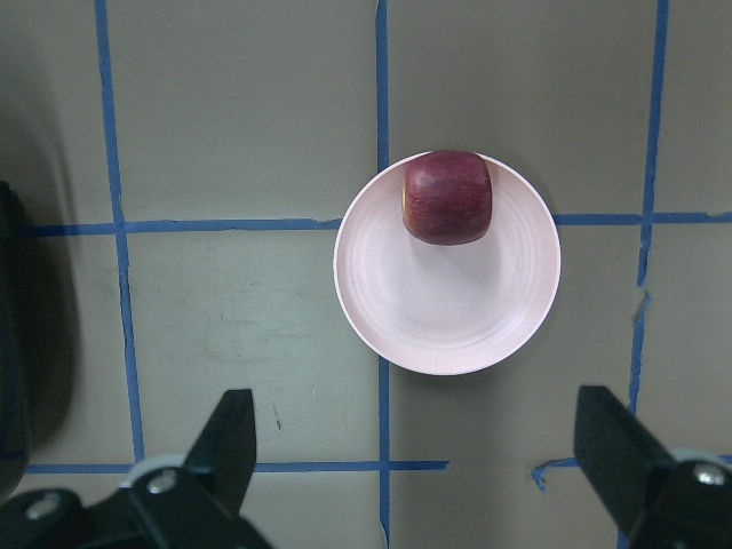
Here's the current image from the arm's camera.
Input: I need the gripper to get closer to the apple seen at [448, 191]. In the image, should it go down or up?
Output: up
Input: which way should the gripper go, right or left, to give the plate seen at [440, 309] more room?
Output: left
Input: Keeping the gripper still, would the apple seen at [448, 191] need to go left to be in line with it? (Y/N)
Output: Y
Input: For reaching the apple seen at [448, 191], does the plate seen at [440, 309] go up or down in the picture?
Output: up
